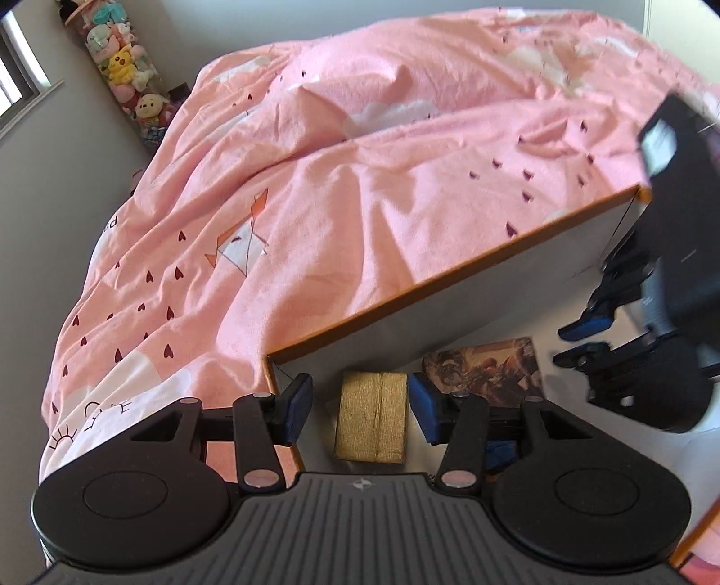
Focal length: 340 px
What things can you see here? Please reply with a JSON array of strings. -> ["black gripper in the foreground", "dark gripper or robot arm on the right", "open box with a white interior", "gold block-like item", "box with a brown illustrated picture", "blue item partly hidden by the gripper", "pink patterned bedding", "clear holder of colorful plush toys", "grey wall", "part of a window"]
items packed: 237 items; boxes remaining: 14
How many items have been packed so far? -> 237 items have been packed so far.
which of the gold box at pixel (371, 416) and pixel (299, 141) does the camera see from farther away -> pixel (299, 141)
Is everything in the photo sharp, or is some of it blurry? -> Most of the scene is fairly clear, but the dark device on the right is blurry.
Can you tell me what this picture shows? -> A robot gripper reaches over an open box holding a gold block-like item and an illustrated box, on a bed with pink patterned bedding, while another dark gripper or robot arm comes in from the right.
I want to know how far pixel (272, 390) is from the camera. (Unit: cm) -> 15.9
